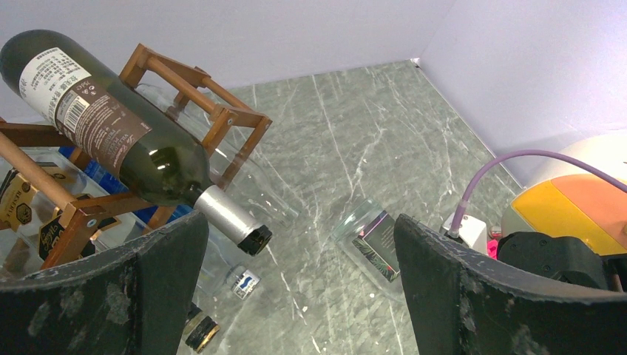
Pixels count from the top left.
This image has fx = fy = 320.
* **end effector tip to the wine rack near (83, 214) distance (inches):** 7
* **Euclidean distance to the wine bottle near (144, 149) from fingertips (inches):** 7
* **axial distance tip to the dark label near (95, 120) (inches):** 5
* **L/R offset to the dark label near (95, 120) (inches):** 7 left
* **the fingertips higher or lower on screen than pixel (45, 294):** higher
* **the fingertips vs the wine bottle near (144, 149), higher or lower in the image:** lower
